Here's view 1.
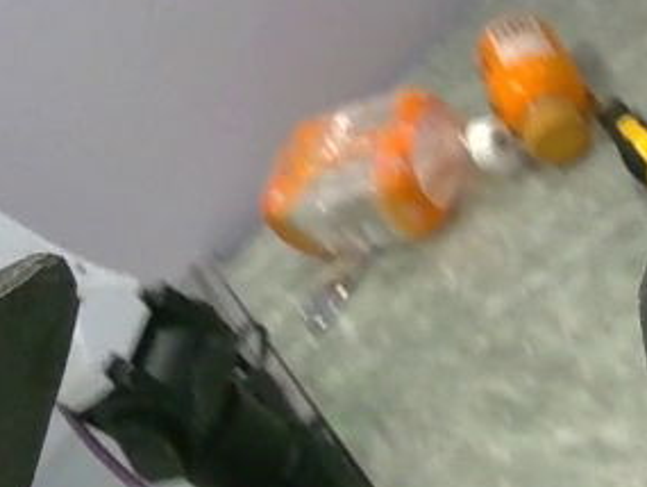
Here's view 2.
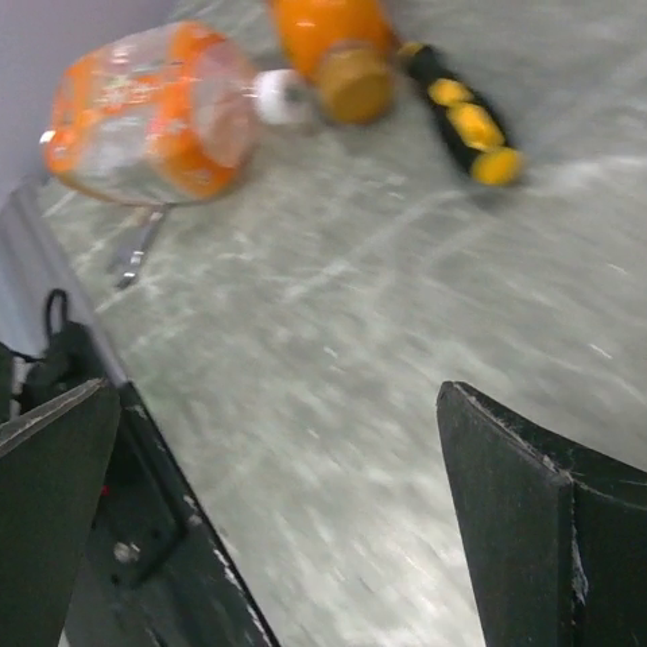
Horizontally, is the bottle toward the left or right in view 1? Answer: Right.
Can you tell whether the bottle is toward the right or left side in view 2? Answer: Left.
